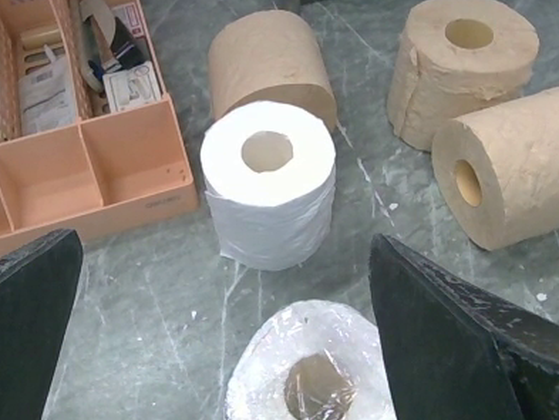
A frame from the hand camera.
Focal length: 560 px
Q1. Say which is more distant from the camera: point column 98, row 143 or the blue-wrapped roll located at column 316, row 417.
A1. point column 98, row 143

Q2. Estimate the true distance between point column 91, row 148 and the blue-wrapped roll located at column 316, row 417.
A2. 0.311 metres

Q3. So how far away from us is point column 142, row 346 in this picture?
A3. 0.457 metres

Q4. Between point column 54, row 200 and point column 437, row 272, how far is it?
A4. 0.468 metres

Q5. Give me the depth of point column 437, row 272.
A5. 0.114 metres

